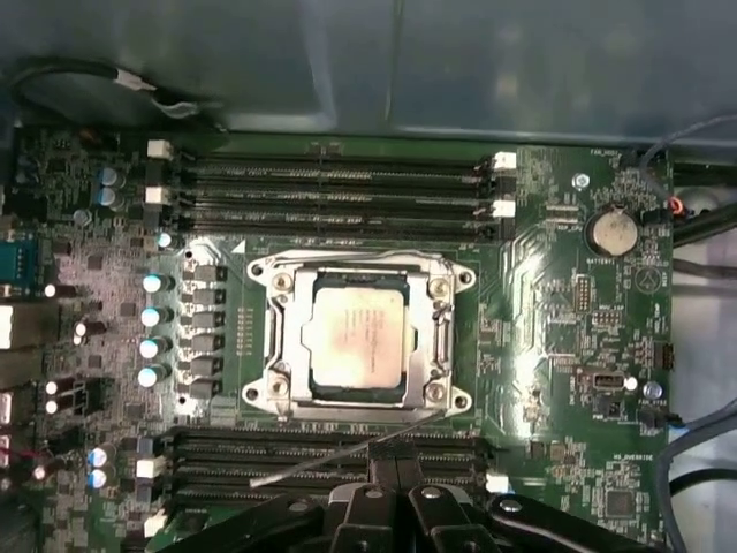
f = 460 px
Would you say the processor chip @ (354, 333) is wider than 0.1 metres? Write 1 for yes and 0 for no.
0
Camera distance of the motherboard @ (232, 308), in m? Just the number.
0.21
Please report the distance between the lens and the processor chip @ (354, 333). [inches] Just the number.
8
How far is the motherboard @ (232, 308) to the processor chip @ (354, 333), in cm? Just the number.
6
